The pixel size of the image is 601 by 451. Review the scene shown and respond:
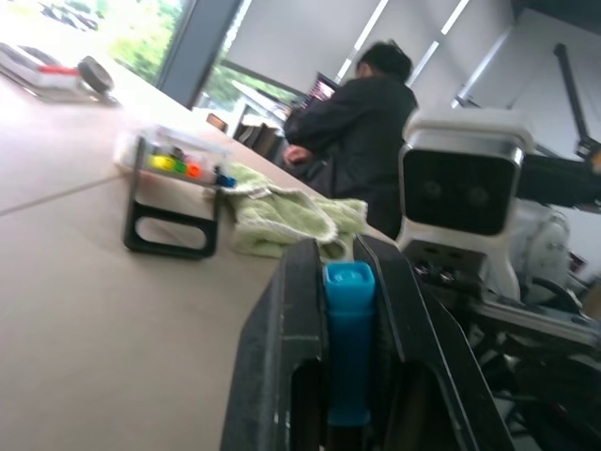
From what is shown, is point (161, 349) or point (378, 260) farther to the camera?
point (161, 349)

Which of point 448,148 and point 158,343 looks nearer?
point 448,148

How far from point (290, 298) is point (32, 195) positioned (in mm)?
282

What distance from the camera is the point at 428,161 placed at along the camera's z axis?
141 mm

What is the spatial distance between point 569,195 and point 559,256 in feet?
0.347

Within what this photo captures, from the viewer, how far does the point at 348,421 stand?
0.241ft

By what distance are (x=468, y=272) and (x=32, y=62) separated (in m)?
0.472

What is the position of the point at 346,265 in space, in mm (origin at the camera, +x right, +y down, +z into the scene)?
(9, 7, 76)

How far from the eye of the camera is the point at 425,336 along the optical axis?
0.062m

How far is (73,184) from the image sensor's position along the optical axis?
306 millimetres

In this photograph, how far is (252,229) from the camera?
352 mm

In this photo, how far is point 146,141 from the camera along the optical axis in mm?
287

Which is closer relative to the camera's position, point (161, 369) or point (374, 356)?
point (374, 356)

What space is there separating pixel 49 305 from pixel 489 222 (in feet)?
0.739

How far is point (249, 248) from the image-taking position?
360 millimetres

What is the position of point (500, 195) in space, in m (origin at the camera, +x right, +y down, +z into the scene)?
(0.073, -0.012, 0.136)

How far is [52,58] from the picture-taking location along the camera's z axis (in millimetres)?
429

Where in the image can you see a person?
(362, 131)
